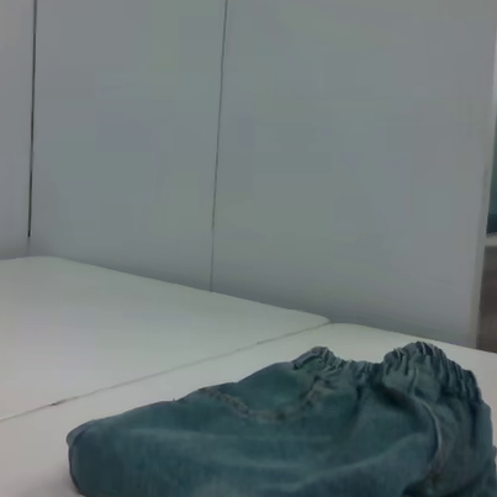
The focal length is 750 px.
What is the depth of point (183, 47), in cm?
116.1
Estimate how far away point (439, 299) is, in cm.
94.5
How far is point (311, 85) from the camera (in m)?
1.03
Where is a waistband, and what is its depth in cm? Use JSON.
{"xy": [443, 371], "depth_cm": 46.9}
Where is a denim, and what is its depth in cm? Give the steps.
Position in the image: (320, 429)
Edges: (84, 424), (491, 424)
Size in pixels = 491 - 84 = 407 px
True size ≈ 24.6 cm
Distance from the camera = focal length · true size / size in pixels = 750 · 24.6 / 407 = 45.3 cm
